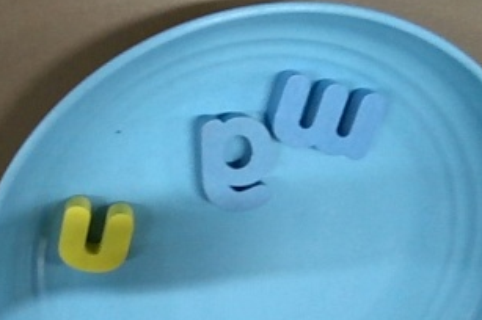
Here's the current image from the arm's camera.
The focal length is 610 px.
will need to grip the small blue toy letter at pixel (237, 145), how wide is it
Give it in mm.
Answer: 25
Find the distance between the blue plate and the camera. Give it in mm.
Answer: 230
